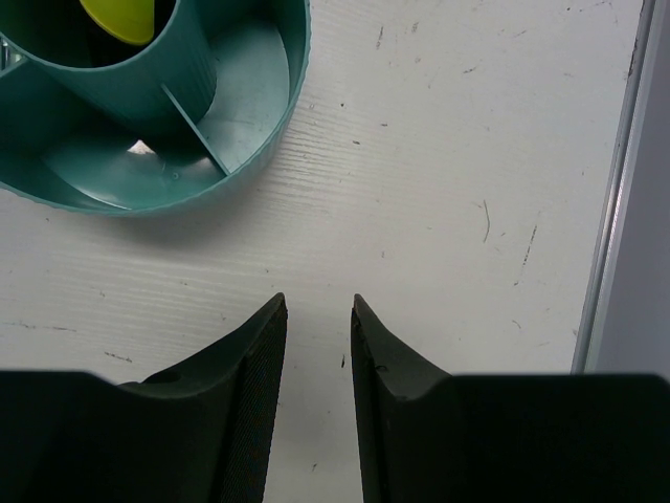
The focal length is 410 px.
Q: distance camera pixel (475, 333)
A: around 28.6 centimetres
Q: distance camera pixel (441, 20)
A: around 26.7 centimetres
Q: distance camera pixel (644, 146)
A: around 31.3 centimetres
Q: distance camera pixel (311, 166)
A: around 25.7 centimetres
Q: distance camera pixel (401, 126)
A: around 26.7 centimetres
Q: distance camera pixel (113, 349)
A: around 24.3 centimetres
